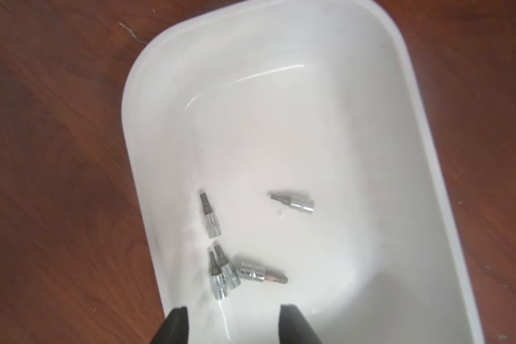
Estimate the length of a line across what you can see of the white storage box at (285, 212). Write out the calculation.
Real span ≈ 18.1 cm
Endpoints: (149, 246), (440, 174)
Span in pixels = √((440 − 149)² + (246 − 174)²) = 300 px
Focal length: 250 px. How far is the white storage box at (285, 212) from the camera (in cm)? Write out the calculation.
Distance = focal length × real span ÷ span in pixels = 250 × 18.1 ÷ 300 = 15.1 cm
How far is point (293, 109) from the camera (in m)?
0.203
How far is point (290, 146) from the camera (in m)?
0.203
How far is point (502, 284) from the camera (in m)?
0.192
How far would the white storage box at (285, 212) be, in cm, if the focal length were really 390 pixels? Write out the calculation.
Distance = focal length × real span ÷ span in pixels = 390 × 18.1 ÷ 300 = 23.5 cm
